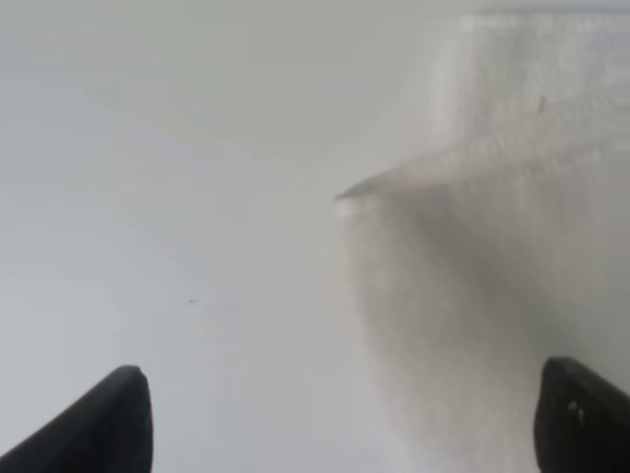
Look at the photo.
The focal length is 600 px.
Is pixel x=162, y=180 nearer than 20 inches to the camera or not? Yes.
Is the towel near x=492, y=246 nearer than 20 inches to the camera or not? Yes.
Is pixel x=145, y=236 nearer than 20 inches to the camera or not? Yes.
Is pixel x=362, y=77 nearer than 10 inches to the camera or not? Yes.
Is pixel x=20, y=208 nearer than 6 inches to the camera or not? No.
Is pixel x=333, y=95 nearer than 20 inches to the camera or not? Yes.
